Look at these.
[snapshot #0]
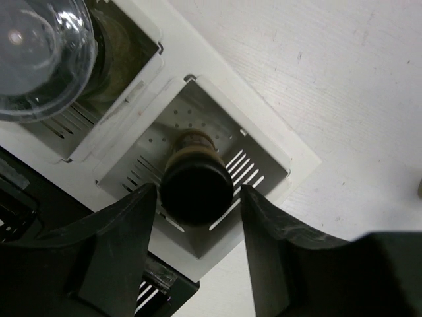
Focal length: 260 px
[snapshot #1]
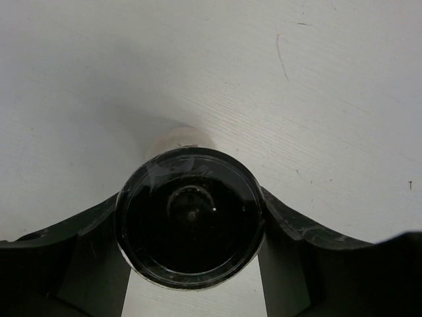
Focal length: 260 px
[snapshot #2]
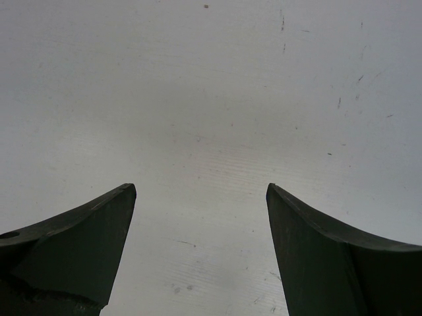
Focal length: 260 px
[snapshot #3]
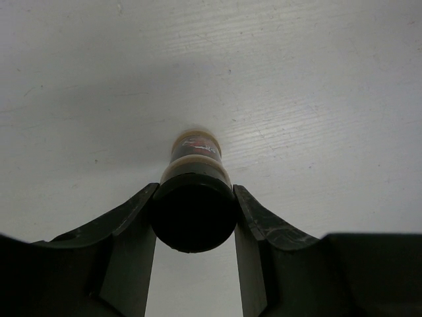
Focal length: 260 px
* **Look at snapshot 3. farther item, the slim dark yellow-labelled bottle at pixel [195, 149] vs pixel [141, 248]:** slim dark yellow-labelled bottle at pixel [195, 149]
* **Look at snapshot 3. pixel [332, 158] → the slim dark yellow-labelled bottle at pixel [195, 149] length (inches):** 5.4
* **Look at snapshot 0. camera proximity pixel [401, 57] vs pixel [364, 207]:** pixel [401, 57]
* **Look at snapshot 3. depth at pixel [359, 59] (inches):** 7.9
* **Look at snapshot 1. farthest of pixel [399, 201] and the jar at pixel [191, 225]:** pixel [399, 201]
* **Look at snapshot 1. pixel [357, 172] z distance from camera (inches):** 10.0
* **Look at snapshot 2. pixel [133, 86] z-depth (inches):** 13.9
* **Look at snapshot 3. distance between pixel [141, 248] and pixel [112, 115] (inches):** 5.3
